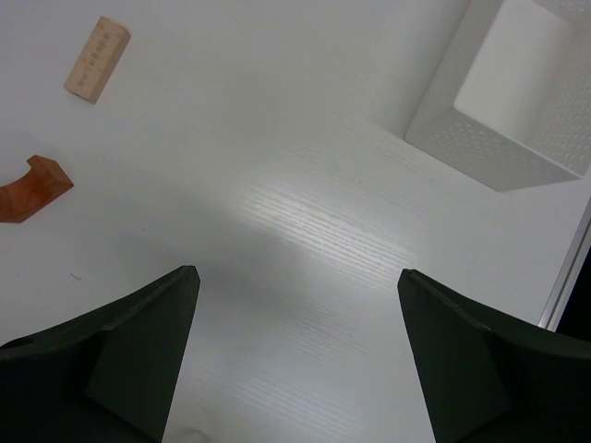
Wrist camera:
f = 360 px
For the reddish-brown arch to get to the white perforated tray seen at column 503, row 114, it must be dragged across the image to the right.
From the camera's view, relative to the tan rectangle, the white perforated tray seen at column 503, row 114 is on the right.
